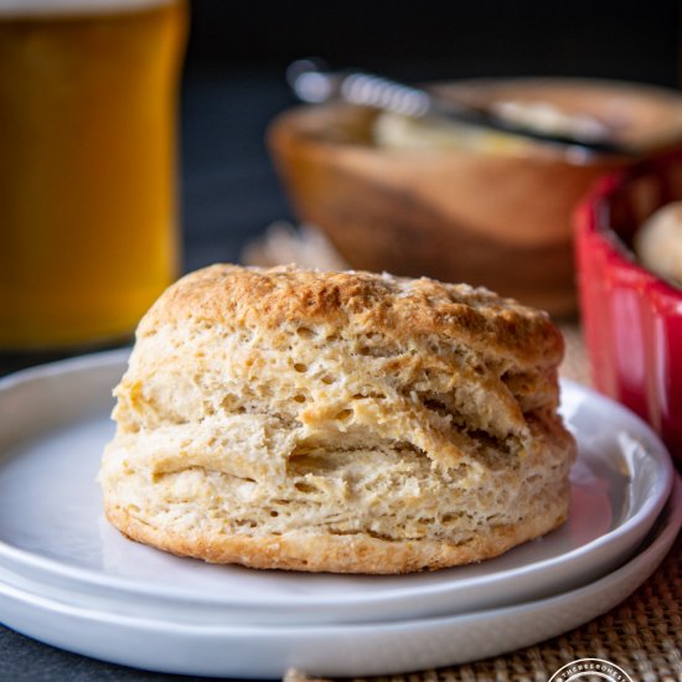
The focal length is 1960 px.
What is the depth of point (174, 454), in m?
0.309
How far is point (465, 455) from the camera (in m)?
0.305
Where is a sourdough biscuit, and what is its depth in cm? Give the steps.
Pixel: (337, 422)
Opposite edges: (114, 418), (568, 433)
Span in the image = √((568 - 114)² + (433 - 418)²) = 454 px
True span ≈ 7.1 cm
Distance from the camera = focal length · true span / span in the image = 1960 · 7.1 / 454 = 30.7 cm
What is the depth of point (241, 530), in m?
0.304
